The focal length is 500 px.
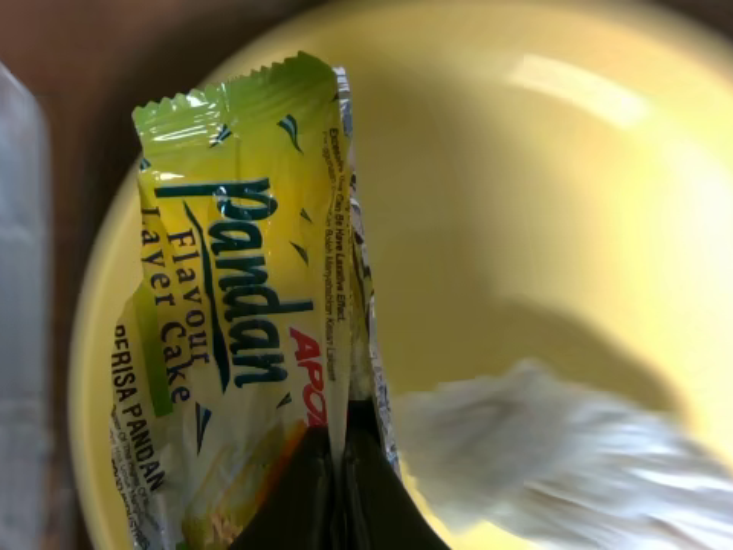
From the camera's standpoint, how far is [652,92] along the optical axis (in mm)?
131

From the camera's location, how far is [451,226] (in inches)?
5.34

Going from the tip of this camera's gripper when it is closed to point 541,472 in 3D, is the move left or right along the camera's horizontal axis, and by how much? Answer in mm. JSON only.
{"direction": "right", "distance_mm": 52}

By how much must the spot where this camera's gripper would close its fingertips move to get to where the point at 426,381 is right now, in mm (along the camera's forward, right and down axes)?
(37, 23, -6)

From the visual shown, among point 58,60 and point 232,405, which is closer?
point 232,405

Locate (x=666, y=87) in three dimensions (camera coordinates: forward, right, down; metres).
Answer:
(0.130, 0.076, -0.047)

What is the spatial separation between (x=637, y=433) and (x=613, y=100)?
0.284 ft

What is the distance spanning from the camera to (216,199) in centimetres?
8.3

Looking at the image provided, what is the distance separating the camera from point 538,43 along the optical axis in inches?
5.12

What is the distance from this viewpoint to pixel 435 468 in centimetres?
12.9

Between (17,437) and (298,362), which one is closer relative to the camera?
(298,362)

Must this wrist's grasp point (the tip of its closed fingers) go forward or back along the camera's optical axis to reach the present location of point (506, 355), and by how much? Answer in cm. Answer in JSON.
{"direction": "forward", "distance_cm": 3.8}

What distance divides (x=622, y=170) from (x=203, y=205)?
0.363 ft

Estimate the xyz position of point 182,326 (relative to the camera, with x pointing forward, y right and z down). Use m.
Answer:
(0.082, -0.031, 0.009)

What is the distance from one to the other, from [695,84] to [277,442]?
5.16 inches

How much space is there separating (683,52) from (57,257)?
169 mm

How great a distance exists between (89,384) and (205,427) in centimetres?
5.1

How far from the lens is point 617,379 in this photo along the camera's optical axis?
134mm

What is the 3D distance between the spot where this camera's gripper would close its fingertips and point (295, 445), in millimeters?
10

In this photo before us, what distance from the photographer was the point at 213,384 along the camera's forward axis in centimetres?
8.1

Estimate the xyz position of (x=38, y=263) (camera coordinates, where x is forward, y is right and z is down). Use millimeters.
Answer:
(127, -88, -3)

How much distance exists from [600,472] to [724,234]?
6.9 centimetres

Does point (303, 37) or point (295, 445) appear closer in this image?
point (295, 445)

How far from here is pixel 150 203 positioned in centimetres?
8.3

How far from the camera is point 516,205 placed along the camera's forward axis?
13.7 centimetres
